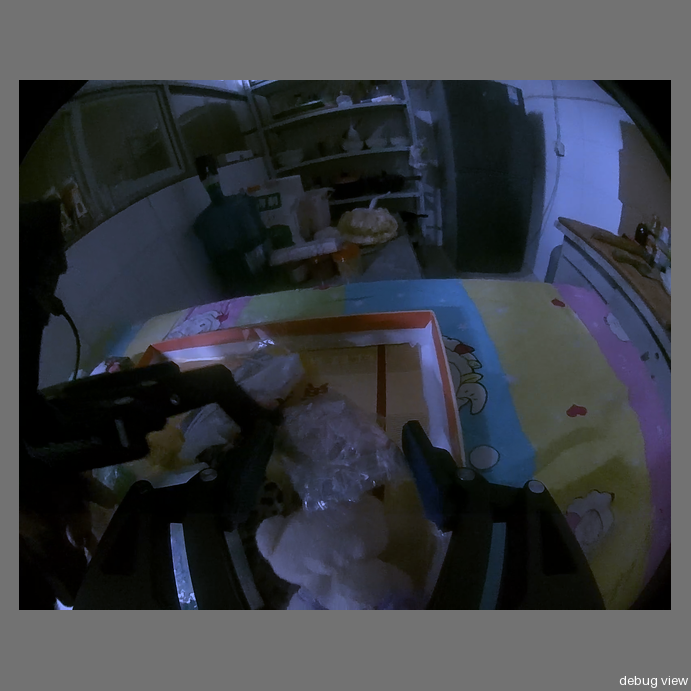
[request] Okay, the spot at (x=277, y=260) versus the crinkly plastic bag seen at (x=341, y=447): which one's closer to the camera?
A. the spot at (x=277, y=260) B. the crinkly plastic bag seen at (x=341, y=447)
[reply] B
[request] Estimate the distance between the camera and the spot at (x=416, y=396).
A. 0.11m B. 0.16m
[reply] B
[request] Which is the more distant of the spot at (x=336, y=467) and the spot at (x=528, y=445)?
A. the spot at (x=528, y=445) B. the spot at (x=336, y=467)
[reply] A
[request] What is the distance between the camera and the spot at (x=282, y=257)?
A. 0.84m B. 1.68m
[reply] A
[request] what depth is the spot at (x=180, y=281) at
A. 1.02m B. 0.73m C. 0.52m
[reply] B
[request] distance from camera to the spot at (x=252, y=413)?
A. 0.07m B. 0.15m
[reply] B
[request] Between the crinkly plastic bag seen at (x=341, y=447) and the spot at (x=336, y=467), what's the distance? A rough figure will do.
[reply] 0.01m
